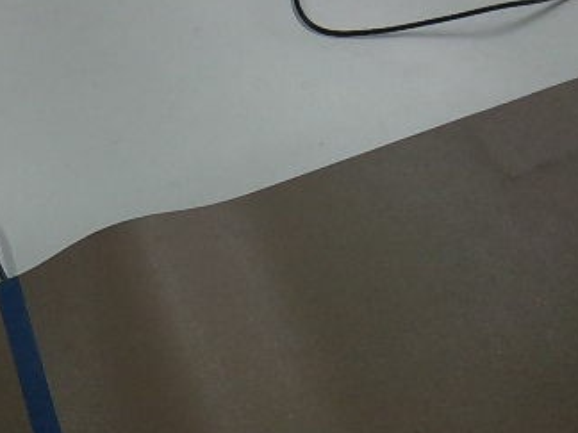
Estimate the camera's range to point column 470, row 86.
51.1 centimetres
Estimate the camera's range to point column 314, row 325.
30.9 centimetres
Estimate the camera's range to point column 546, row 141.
35.3 centimetres
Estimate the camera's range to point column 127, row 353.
30.2 centimetres
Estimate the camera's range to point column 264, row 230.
33.1 centimetres
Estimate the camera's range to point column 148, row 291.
31.5 centimetres
